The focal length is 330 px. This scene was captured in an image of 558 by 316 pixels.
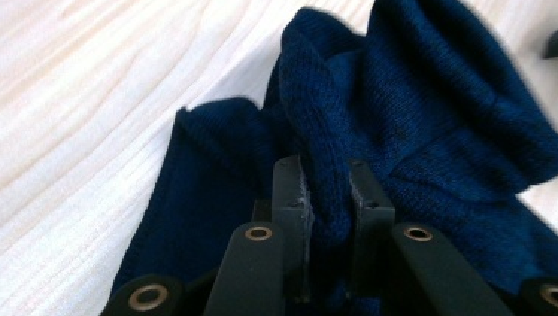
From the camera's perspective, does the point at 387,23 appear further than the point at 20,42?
No

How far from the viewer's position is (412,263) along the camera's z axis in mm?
62

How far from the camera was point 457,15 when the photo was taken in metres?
0.14

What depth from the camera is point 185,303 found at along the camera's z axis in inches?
2.37

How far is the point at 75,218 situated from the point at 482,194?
0.19m

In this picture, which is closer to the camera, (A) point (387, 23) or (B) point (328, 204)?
(B) point (328, 204)

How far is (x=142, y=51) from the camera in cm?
19.1

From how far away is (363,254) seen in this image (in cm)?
8.0

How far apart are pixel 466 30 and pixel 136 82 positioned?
16.9 centimetres

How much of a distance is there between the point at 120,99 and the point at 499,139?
0.19 m

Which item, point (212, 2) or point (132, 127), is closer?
point (132, 127)

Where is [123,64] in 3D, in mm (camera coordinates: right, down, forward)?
(-88, -53, 187)

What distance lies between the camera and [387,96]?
135mm

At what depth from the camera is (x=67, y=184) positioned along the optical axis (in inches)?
6.43

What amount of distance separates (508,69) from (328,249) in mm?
116

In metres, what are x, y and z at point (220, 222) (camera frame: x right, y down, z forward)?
(-0.028, 0.031, 0.153)

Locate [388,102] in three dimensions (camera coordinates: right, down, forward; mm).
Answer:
(46, -23, 134)

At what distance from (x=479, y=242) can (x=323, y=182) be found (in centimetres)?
7.6

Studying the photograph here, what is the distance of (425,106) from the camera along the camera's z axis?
0.470 ft

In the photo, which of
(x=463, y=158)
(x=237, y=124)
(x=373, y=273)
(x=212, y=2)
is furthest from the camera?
(x=212, y=2)

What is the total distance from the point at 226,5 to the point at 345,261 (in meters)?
0.18

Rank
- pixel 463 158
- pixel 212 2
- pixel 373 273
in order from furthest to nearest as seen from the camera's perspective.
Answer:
pixel 212 2 > pixel 463 158 > pixel 373 273

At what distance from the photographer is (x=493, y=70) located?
0.446ft
